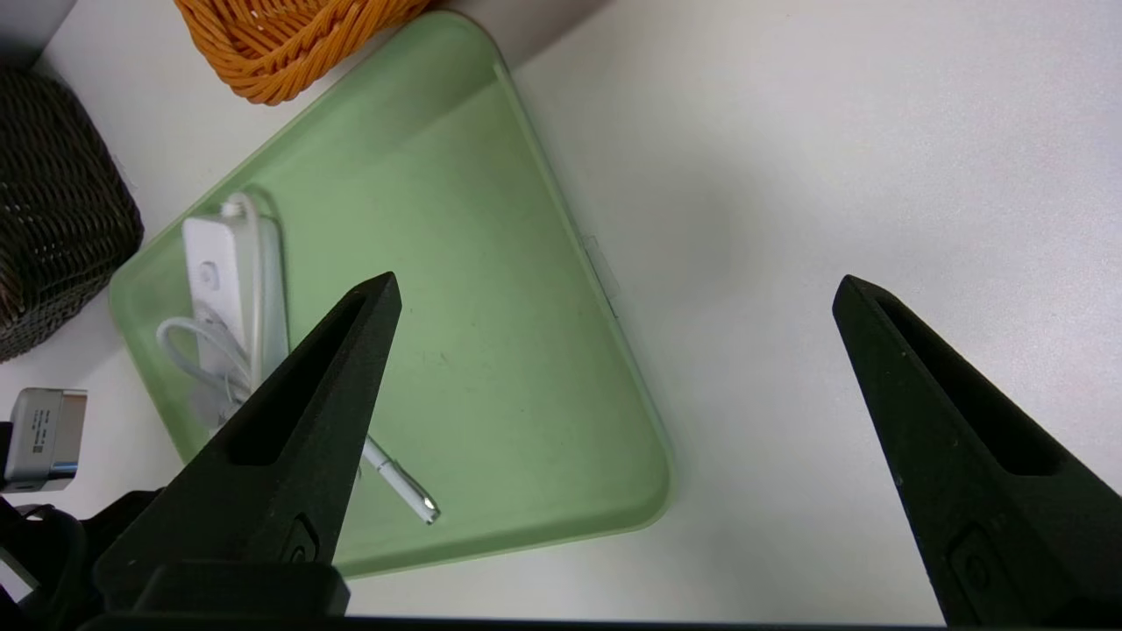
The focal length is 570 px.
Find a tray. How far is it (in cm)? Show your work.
Pixel: (403, 180)
Endpoints: (323, 95), (521, 547)
Apparent span = √((521 − 323)² + (547 − 95)²) = 493 px
Real span ≈ 27.5 cm
Distance = focal length × real span ÷ apparent span = 570 × 27.5 ÷ 493 = 31.8 cm
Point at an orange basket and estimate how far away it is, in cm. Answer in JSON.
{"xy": [270, 42], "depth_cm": 22.6}
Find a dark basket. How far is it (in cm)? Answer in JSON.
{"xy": [72, 229], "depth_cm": 36.1}
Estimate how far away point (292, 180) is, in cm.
33.6
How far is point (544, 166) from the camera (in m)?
0.267
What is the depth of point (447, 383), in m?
0.323
